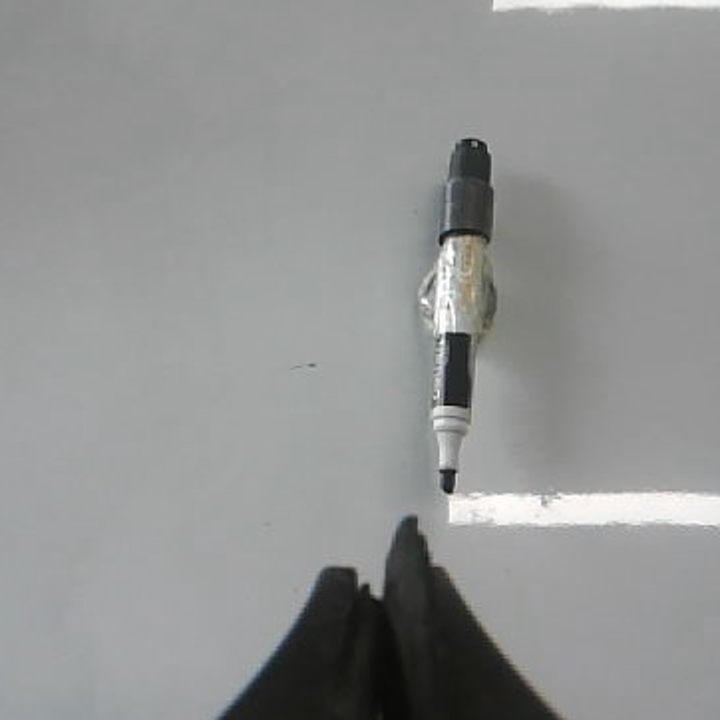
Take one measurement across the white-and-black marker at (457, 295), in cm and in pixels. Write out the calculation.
Real span ≈ 12.3 cm
Endpoints: (457, 142), (457, 464)
Span in the image = 464 - 142 = 322 px
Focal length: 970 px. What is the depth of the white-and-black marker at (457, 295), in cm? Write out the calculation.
Depth = focal length × real span / span in the image = 970 × 12.3 / 322 = 37.1 cm
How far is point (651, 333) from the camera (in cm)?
37.9
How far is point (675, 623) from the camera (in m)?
0.36
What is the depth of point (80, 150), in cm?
38.7
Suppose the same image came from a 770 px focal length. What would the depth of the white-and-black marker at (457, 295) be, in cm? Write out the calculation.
Depth = focal length × real span / span in the image = 770 × 12.3 / 322 = 29.4 cm
